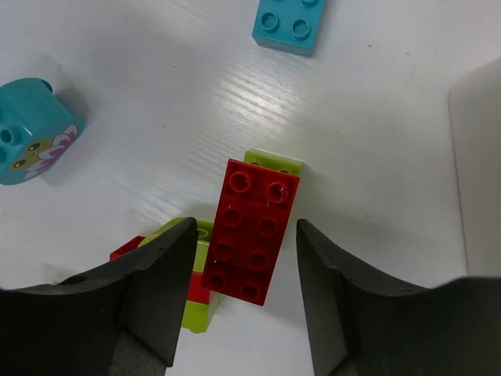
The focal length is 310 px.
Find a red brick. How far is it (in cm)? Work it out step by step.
Position in the image: (252, 230)
Edges: (231, 296), (264, 167)
Size in pixels = √((264 - 231)² + (296 - 167)²) = 133 px
Physical size ≈ 6.2 cm
Distance = focal length · physical size / size in pixels = 310 · 6.2 / 133 = 14.5 cm
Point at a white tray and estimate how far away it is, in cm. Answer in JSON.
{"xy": [479, 173], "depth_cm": 14.8}
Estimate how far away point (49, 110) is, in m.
0.17
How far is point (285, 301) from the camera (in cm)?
20.2
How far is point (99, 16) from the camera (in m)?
0.18
